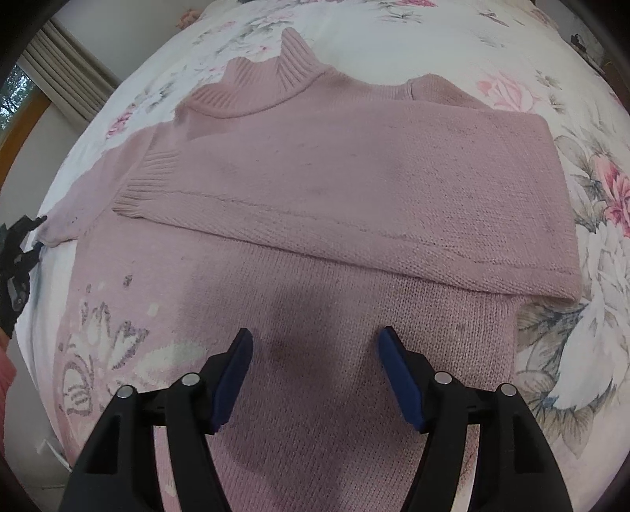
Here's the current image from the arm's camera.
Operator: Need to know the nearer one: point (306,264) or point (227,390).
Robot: point (227,390)
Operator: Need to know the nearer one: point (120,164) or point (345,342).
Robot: point (345,342)
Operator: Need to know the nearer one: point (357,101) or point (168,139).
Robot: point (357,101)
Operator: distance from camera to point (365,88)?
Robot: 169 millimeters
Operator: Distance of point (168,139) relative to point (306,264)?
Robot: 255 millimeters
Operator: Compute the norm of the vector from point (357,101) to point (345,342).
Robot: 182 millimeters
